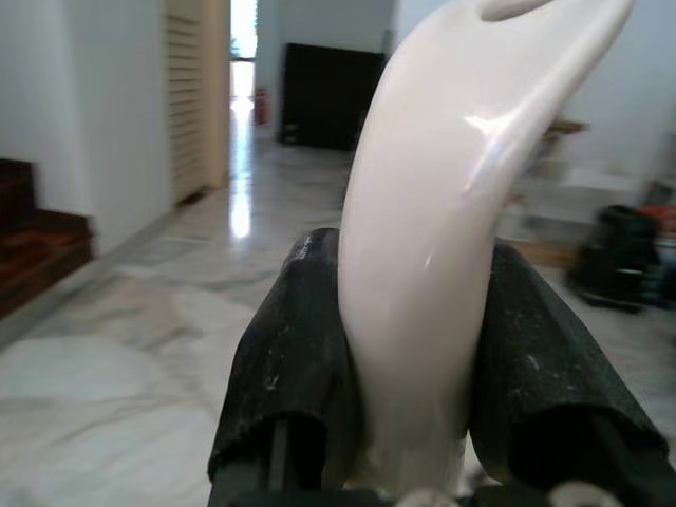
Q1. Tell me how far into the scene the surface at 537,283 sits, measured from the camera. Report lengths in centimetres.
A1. About 6.9 centimetres

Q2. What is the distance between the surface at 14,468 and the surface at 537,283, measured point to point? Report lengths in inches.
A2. About 44.0 inches

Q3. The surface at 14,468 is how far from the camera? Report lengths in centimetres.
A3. About 84.3 centimetres

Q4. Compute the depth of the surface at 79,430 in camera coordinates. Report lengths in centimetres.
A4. About 91.2 centimetres

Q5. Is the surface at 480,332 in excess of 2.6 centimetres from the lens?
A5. Yes

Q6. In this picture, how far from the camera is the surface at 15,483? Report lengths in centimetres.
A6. About 82.3 centimetres

